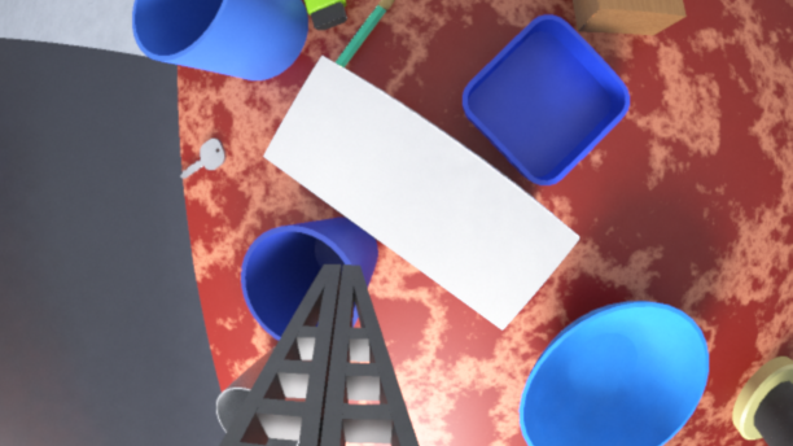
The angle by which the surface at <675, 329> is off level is 59°.
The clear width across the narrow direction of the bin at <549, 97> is 0.075 meters.
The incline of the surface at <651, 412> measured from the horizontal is 54°.
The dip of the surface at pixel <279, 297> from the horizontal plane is 82°.
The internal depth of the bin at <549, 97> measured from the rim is 0.027 meters.
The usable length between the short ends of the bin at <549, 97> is 0.083 meters.
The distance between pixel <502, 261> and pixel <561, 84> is 0.151 meters.
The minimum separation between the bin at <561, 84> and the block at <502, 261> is 0.007 meters.
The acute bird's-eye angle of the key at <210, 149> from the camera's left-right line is 25°.
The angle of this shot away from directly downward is 16°.
